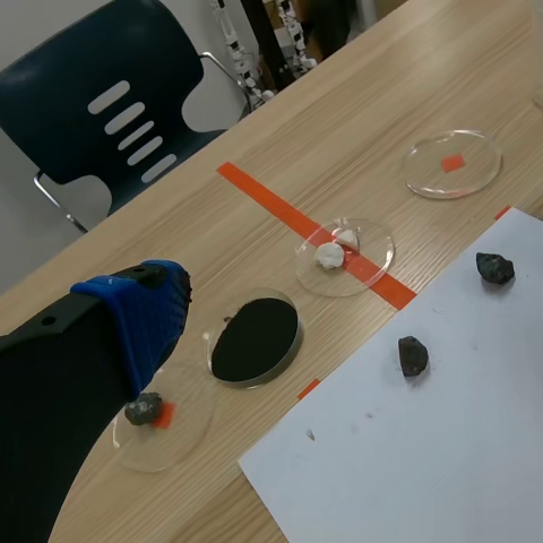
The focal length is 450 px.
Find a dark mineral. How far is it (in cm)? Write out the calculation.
Pixel: (497, 270)
Edge pixels: (477, 267), (513, 271)
Size in pixels = sqrt((513 - 477)^2 + (271 - 267)^2) = 36 px
Real size: about 2.6 cm
Depth = focal length * real size / size in pixels = 450 * 2.6 / 36 = 32.5 cm
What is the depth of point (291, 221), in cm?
44.7
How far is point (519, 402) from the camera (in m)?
0.277
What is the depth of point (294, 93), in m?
0.604
